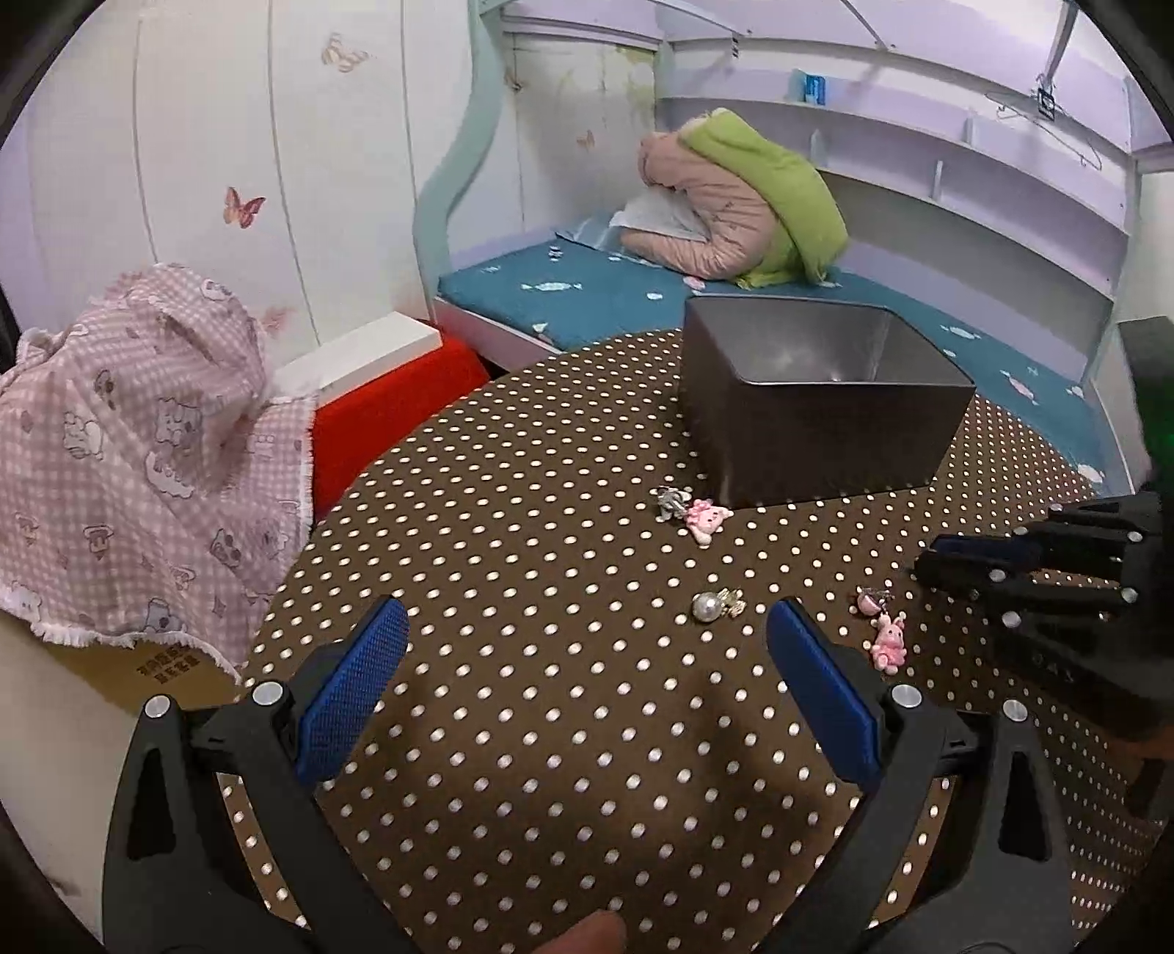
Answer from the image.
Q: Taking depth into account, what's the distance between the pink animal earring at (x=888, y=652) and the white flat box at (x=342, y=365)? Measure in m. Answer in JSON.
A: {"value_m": 1.208}
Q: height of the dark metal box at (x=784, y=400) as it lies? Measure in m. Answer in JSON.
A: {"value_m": 0.069}
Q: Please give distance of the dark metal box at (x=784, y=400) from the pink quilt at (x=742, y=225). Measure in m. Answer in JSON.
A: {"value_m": 1.177}
